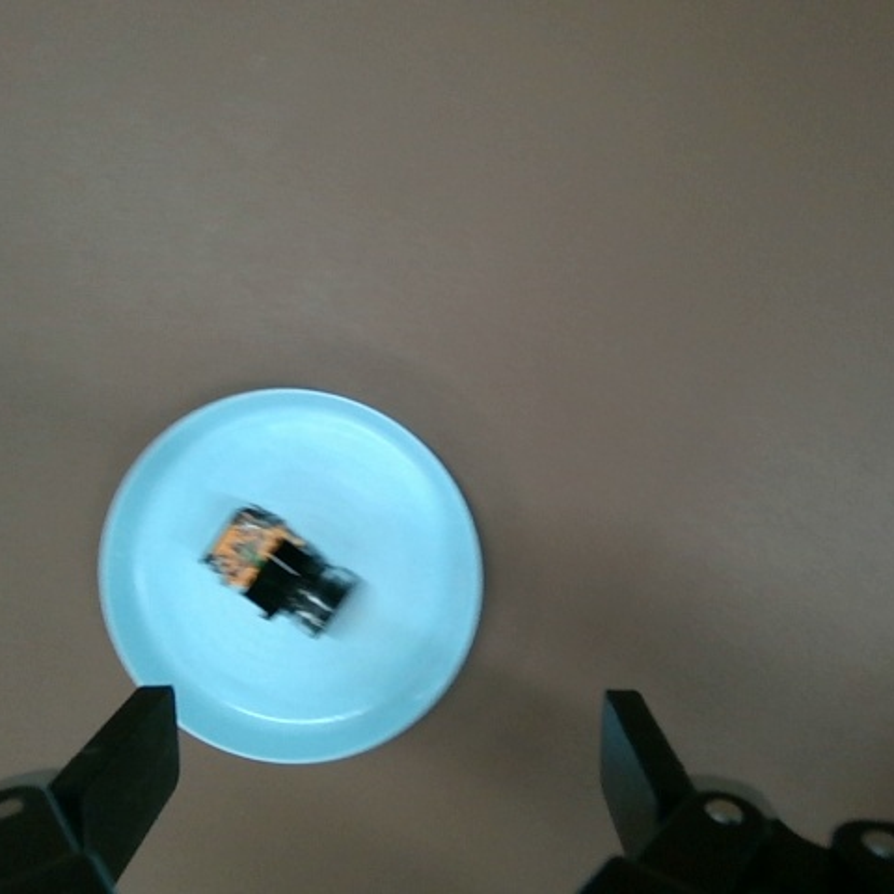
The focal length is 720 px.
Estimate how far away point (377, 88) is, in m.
0.358
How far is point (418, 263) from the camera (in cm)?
36.3
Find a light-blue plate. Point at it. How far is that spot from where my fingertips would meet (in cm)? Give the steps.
Where the fingertips would meet: at (388, 727), depth ≈ 16.4 cm
Light-blue plate: at (276, 693), depth ≈ 37.3 cm
Forward = object depth - fingertip depth = 37.3 - 16.4 = 20.9 cm
Right of the fingertips ≈ -7.1 cm
Down from the fingertips ≈ 6.2 cm
Total distance = sqrt(forward^2 + right^2 + down^2) = sqrt(20.9^2 + (-7.1)^2 + 6.2^2) = 22.9 cm
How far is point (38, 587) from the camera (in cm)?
37.4
